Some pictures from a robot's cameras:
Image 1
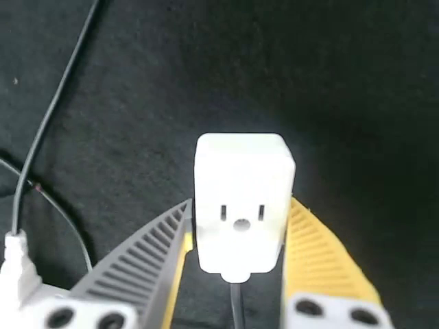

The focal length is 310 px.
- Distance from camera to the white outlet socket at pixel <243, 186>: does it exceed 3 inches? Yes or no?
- yes
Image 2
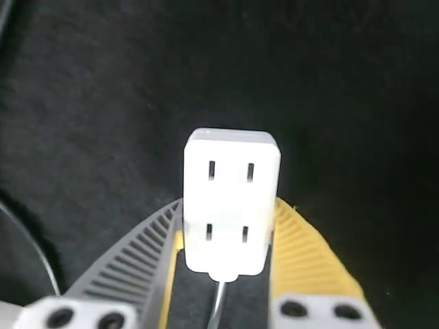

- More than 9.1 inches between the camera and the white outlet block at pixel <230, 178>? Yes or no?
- no
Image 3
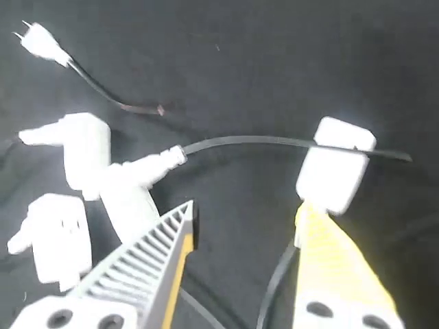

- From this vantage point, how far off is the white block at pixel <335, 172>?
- about 6.9 inches
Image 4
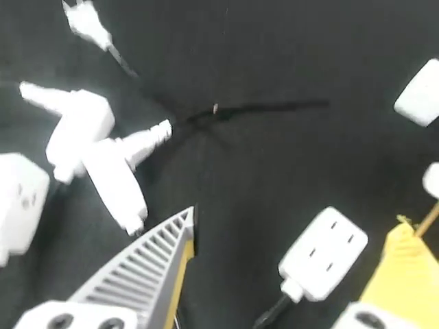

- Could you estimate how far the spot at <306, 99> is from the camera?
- about 9.3 inches
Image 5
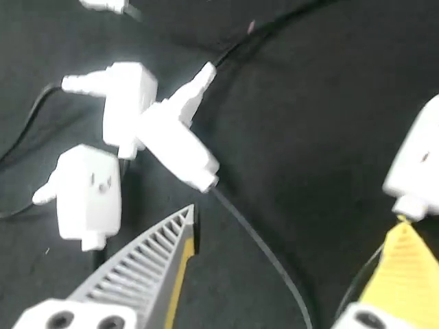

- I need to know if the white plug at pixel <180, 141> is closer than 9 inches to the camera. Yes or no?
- yes
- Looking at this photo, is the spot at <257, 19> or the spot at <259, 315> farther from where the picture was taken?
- the spot at <257, 19>
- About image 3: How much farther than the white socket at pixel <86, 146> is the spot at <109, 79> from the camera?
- about 1.5 inches
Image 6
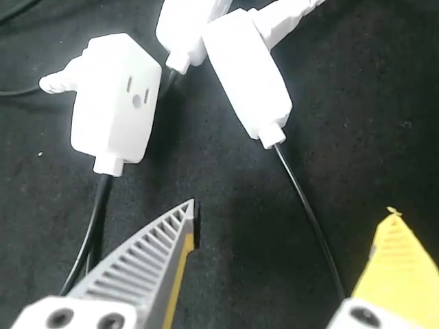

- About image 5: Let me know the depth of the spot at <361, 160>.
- about 6.5 inches
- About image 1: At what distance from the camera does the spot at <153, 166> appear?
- about 6.3 inches
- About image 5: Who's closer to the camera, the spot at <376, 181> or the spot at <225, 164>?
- the spot at <376, 181>
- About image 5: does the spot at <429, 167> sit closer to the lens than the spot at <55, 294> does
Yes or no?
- yes
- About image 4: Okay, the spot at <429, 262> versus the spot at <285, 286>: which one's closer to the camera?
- the spot at <429, 262>
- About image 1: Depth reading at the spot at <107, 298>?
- about 3.1 inches
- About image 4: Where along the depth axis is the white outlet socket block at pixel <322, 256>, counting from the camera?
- about 6.9 inches
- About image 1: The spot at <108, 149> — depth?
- about 6.3 inches
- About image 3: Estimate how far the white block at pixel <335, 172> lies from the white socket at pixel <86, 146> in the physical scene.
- about 6.2 inches
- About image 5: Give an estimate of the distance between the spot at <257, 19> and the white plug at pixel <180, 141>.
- about 3.9 inches
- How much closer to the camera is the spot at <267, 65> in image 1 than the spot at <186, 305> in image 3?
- 2.2 inches
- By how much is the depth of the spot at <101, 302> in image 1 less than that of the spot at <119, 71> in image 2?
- 1.4 inches
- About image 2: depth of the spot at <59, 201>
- about 5.1 inches
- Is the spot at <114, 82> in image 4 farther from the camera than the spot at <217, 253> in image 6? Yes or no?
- yes
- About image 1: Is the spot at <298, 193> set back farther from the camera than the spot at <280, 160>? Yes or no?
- yes
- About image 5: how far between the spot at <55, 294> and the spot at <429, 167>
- about 8.7 inches
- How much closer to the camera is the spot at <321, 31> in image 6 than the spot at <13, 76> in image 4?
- 3.2 inches
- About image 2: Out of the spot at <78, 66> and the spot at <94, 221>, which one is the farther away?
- the spot at <94, 221>
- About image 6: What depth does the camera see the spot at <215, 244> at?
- about 5.6 inches
